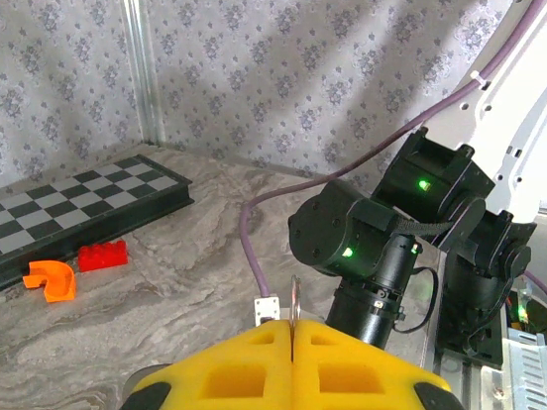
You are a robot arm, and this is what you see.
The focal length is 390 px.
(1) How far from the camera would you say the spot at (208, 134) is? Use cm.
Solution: Roughly 96.6 cm.
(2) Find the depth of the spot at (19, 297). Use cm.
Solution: Approximately 51.1 cm.
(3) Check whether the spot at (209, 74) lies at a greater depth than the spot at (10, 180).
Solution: Yes
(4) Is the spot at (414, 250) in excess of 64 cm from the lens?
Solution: No
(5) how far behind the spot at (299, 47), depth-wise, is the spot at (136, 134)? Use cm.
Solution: 22.4 cm behind.
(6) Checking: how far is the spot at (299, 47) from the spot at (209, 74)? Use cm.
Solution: The distance is about 23.1 cm.
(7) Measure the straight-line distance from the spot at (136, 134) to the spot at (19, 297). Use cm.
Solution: 56.8 cm
